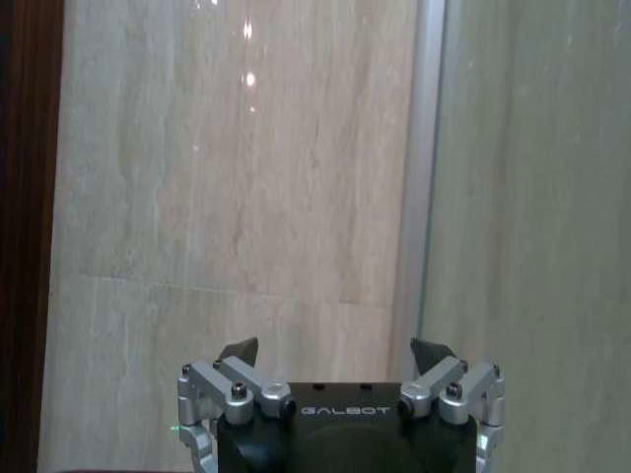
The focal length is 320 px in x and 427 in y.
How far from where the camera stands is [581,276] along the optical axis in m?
0.560

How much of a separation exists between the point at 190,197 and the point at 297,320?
204 mm

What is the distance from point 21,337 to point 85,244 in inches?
4.61

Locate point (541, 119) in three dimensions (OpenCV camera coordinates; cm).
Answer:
(37.6, -15.4, 53.6)

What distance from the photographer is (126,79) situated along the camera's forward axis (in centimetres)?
44.4

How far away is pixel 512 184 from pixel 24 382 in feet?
2.448

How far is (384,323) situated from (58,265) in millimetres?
467

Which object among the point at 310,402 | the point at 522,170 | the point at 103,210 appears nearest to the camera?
the point at 310,402

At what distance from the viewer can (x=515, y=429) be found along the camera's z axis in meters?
0.544

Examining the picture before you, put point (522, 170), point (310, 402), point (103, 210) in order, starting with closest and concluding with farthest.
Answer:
point (310, 402), point (103, 210), point (522, 170)

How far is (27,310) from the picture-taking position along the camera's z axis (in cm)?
42.5

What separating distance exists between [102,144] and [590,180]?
78.2 centimetres

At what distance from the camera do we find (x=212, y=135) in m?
0.461

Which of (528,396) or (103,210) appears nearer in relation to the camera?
(103,210)

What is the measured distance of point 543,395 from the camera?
553mm

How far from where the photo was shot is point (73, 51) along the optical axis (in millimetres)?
434

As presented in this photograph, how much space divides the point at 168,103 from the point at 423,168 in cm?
36.9

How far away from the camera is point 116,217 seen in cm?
44.7

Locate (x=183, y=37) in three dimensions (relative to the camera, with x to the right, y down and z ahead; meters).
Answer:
(-0.190, -0.216, 0.452)

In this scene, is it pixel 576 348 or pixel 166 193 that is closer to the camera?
pixel 166 193

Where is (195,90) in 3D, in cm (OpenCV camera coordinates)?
(-17.4, -16.2, 45.6)

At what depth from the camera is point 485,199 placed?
1.675ft

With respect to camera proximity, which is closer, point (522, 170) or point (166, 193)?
point (166, 193)
